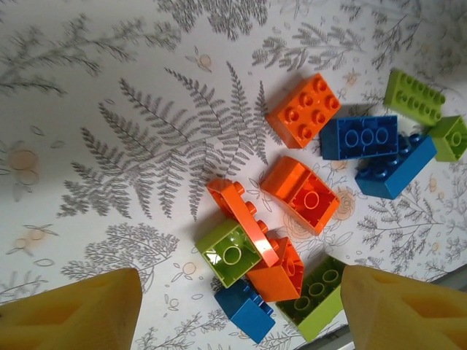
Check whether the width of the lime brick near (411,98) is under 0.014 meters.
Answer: No
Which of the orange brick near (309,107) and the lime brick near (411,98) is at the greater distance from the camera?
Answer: The lime brick
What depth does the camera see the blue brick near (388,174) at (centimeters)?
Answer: 22.5 centimeters
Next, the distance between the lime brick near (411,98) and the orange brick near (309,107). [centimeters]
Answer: 11.8 centimeters
